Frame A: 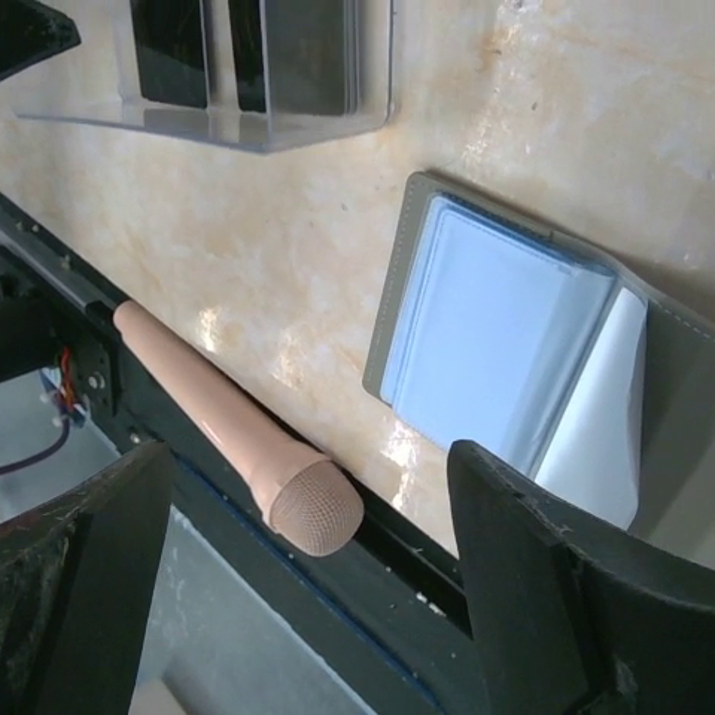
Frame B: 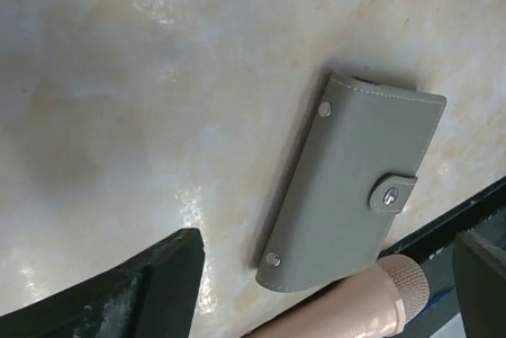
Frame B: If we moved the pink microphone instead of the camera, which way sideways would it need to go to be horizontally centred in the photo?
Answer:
left
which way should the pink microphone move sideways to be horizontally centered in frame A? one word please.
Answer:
right
